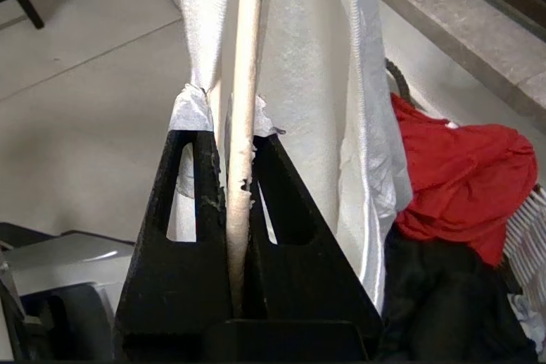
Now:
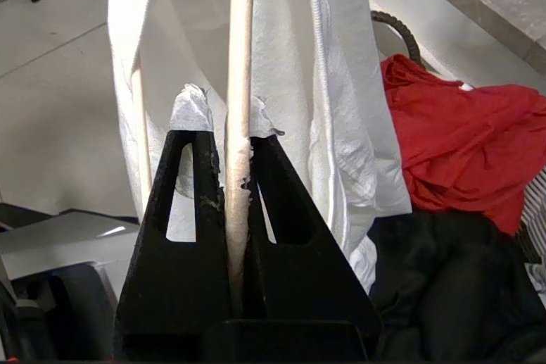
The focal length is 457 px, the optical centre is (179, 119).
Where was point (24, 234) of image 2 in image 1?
[27, 253]
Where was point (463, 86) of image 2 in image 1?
[449, 124]
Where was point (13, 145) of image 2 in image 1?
[12, 167]
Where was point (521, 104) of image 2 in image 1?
[502, 142]
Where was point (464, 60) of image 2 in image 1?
[450, 100]
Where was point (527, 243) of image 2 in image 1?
[509, 274]
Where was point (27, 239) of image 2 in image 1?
[29, 258]
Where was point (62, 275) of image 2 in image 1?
[63, 295]
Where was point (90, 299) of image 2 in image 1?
[89, 319]
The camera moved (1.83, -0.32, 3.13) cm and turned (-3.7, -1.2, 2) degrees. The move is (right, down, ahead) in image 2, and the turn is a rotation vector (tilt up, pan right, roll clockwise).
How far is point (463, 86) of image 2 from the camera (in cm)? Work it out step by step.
Same point in image 1: (449, 124)
Lens distortion: small
With the camera's turn undone = (449, 124) rotated by (3.7, 1.2, -2) degrees = (462, 85)
Shift in x = 462 - 463 = -1 px, too small to triangulate
Depth ≈ 51.3 cm
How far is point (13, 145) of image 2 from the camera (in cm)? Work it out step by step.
Same point in image 1: (12, 167)
Lens distortion: small
With the camera's turn undone = (12, 167) rotated by (3.7, 1.2, -2) degrees = (25, 143)
Shift in x = 25 - 13 = 12 px
Pixels from centre = 25 - 179 = -154 px
Depth = (focal length × move right - pixels from centre × move ahead) / shift = (457 × 1.83 - (-154) × 3.13) / 12 = (836.31 - (-482.02)) / 12 = 1318.33 / 12 = 109.9 cm
